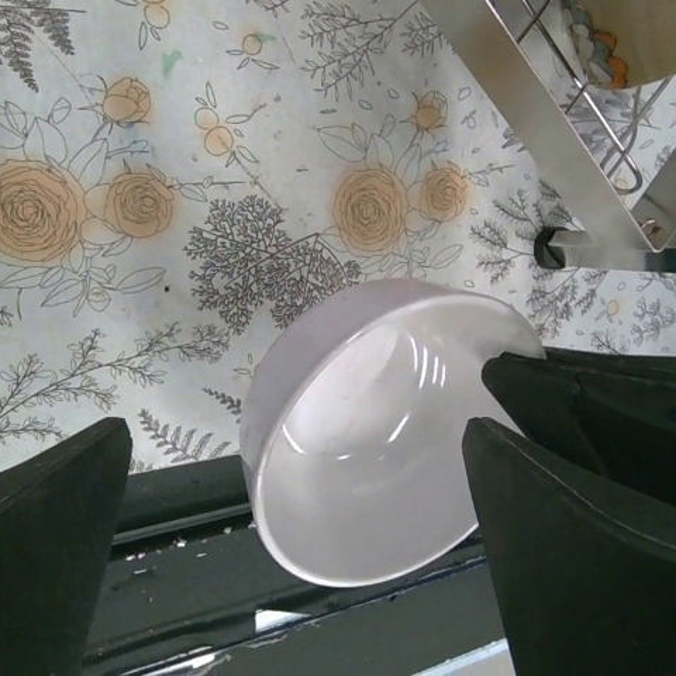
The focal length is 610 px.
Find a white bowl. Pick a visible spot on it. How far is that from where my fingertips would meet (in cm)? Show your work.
Where the fingertips would meet: at (299, 421), depth ≈ 14.9 cm
White bowl: at (365, 395), depth ≈ 23.0 cm
Forward = object depth - fingertip depth = 23.0 - 14.9 = 8.1 cm
Right of the fingertips ≈ 2.4 cm
Down from the fingertips ≈ 0.0 cm
Distance = √(forward² + right² + down²) = √(8.1² + 2.4² + 0.0²) = 8.4 cm
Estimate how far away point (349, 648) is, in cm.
32.6
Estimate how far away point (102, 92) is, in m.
0.23
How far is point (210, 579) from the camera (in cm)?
28.8
